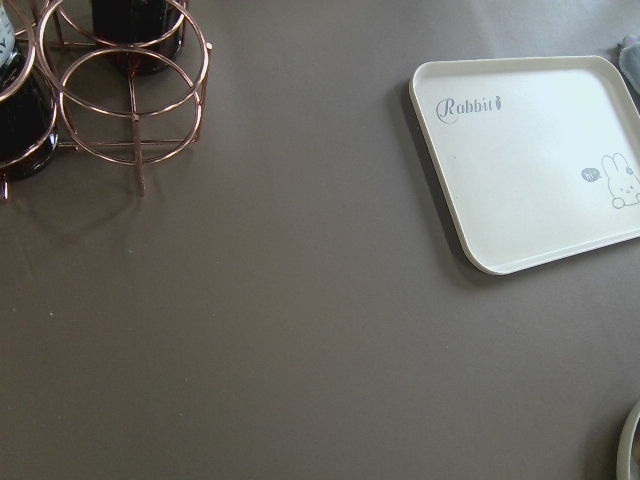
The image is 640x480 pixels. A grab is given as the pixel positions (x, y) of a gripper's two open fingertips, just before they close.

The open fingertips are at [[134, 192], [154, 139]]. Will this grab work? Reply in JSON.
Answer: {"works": true}

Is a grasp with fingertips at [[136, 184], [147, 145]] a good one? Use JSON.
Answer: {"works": true}

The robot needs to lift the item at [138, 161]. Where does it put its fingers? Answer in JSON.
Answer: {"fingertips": [[145, 183], [157, 151]]}

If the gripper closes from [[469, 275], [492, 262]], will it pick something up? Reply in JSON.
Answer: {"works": false, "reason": "off_balance"}

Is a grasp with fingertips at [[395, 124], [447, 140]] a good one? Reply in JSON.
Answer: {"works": true}

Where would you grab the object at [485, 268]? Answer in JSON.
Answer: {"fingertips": [[422, 170], [444, 167]]}

